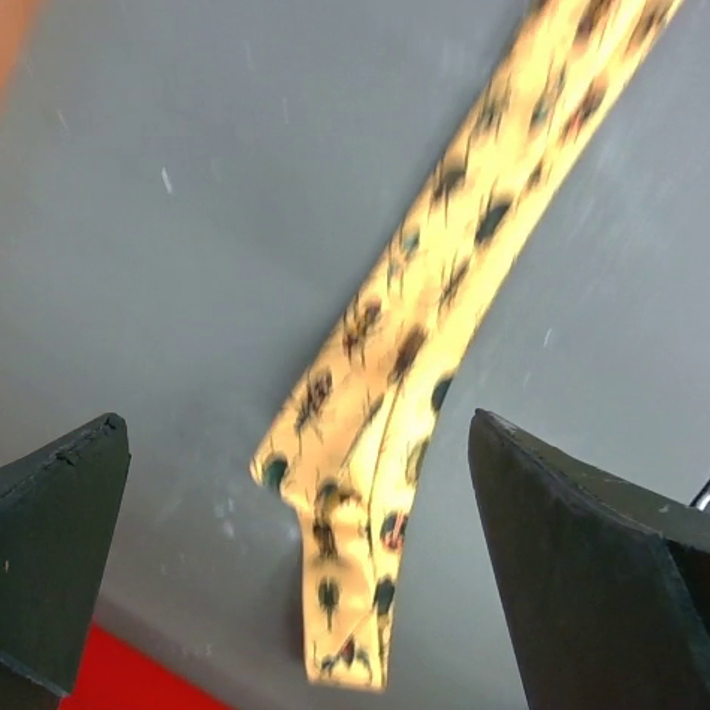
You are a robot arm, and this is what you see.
To reach the fabric near [341, 452], the hand has to go right.
From where the picture was taken, the fabric near [341, 452] is about 0.263 m away.
